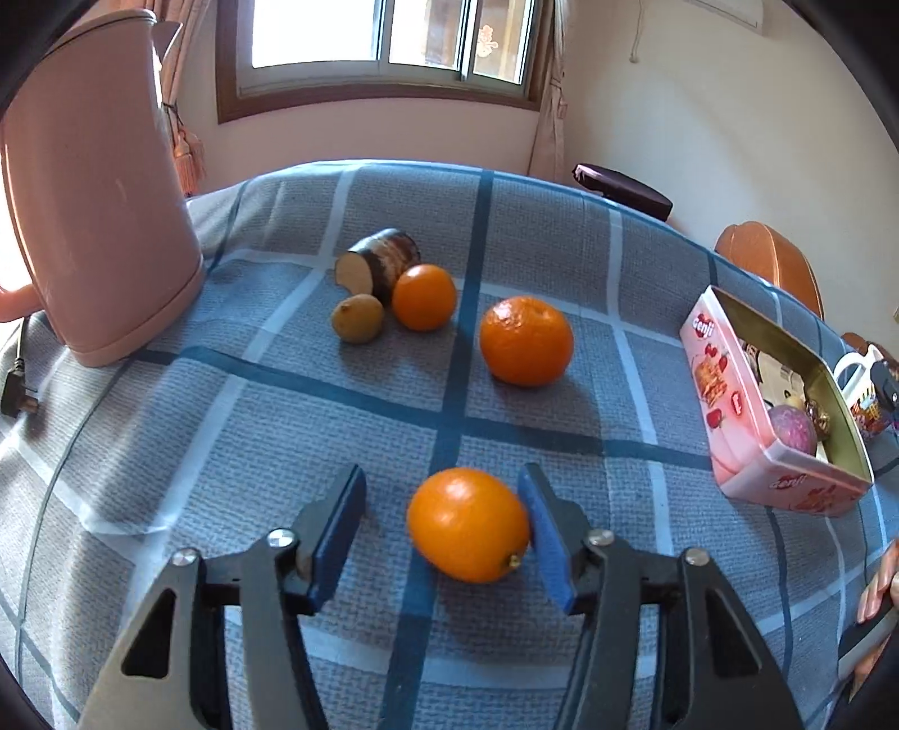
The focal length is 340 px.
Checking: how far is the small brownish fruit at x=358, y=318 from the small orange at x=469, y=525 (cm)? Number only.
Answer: 11.6
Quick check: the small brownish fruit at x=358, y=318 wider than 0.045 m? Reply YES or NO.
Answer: NO.
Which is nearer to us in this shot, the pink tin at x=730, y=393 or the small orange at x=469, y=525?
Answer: small orange
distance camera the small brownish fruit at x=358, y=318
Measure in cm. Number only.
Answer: 16.7
